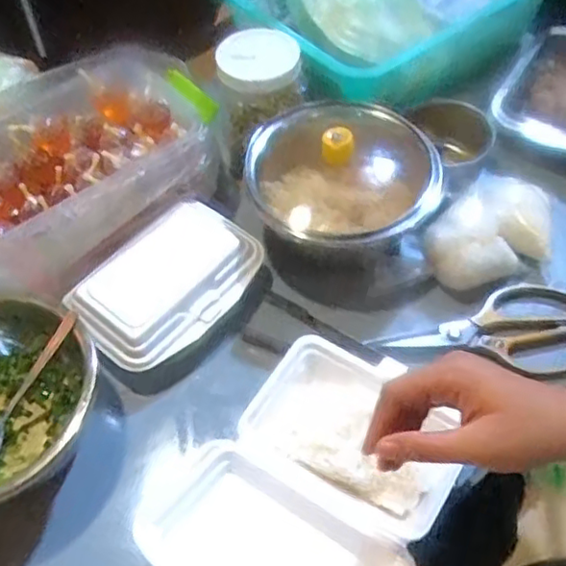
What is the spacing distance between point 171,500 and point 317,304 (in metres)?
0.245

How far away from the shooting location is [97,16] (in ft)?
5.931

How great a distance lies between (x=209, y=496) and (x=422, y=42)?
0.599m

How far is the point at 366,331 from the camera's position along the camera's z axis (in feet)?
2.068

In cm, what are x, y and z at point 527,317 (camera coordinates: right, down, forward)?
(24.0, 3.4, 64.0)

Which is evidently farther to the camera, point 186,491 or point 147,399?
point 147,399

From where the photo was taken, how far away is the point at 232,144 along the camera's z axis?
740mm

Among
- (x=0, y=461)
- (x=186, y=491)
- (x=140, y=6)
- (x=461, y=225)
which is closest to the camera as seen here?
(x=186, y=491)

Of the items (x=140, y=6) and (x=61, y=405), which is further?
(x=140, y=6)

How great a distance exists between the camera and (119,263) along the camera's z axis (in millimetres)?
633

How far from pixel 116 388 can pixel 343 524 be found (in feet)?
0.809

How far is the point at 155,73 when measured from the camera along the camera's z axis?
671 millimetres

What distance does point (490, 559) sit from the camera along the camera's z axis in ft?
3.070

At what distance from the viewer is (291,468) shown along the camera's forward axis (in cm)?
53.6

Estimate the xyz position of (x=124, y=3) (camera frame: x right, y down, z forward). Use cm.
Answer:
(-42.5, -74.9, 171.7)

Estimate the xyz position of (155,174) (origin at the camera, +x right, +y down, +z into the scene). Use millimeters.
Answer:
(-125, -106, 626)

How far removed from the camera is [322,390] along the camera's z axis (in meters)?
0.576

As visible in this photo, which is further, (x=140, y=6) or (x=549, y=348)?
(x=140, y=6)

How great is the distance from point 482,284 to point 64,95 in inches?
19.46

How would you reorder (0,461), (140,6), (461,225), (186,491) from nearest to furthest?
(186,491) → (0,461) → (461,225) → (140,6)

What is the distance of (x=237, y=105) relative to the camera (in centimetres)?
68.6

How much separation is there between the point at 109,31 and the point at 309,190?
4.468 ft

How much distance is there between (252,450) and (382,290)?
21.4cm
